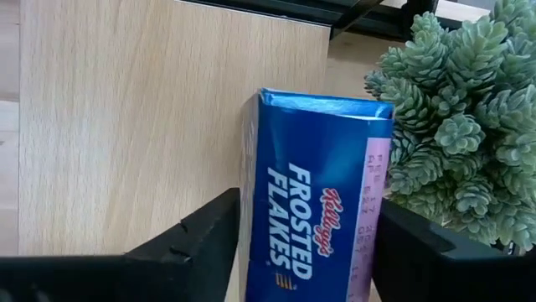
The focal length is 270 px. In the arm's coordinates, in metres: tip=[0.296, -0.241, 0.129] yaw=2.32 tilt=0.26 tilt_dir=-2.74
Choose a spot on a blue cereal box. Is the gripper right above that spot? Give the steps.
Blue cereal box: at (314, 197)
Going straight down, the gripper lands at: (299, 197)
Error right in the picture ≈ -0.003 m
Error up in the picture ≈ 0.011 m
Picture right, in the arm's axes = (cos(yaw), sin(yaw)) = (cos(2.32), sin(2.32)) = (-0.681, 0.732)
Picture up, in the arm's axes = (-sin(yaw), cos(yaw)) = (-0.732, -0.681)
Move = error right × picture right + error up × picture up = -0.003 × (-0.681, 0.732) + 0.011 × (-0.732, -0.681) = (-0.006, -0.010) m
Target = tip + move = (0.296, -0.241) + (-0.006, -0.010) = (0.290, -0.251) m
Length of the move = √((-0.006)² + (-0.010)²) = 0.012 m
Lined up (within 0.02 m)? 0.012 < 0.02, so yes
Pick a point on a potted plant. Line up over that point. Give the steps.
Potted plant: at (456, 117)
Going straight down, the gripper lands at: (299, 197)
Error right in the picture ≈ 0.080 m
Error up in the picture ≈ 0.032 m
Picture right, in the arm's axes = (cos(yaw), sin(yaw)) = (cos(2.32), sin(2.32)) = (-0.681, 0.732)
Picture up, in the arm's axes = (-sin(yaw), cos(yaw)) = (-0.732, -0.681)
Move = error right × picture right + error up × picture up = 0.080 × (-0.681, 0.732) + 0.032 × (-0.732, -0.681) = (-0.078, 0.037) m
Target = tip + move = (0.296, -0.241) + (-0.078, 0.037) = (0.218, -0.204) m
Length of the move = √((-0.078)² + 0.037²) = 0.086 m
Lined up before the move (within 0.02 m)? 0.086 ≥ 0.02, so no
